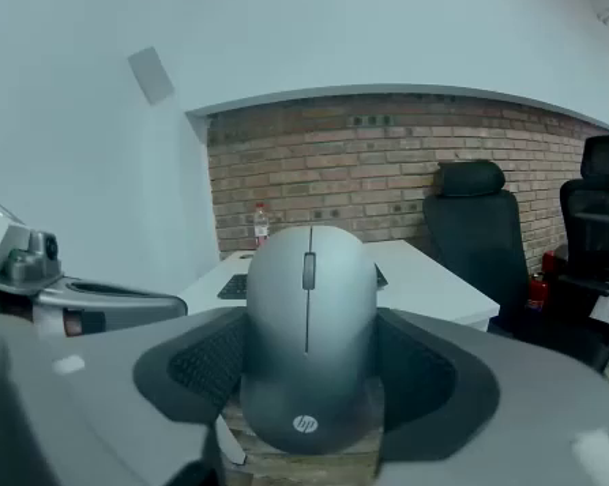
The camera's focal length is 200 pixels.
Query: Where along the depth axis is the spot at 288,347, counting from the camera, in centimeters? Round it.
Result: Maybe 8 cm.
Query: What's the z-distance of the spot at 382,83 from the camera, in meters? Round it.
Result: The camera is 0.63 m from the spot at 382,83.
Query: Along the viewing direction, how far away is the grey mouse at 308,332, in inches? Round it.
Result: It's 3 in away.
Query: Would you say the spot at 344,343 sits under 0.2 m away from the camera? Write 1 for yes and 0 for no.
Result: 1
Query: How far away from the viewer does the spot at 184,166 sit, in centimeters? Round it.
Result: It's about 77 cm away.
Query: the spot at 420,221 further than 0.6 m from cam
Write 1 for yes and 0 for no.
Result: 1
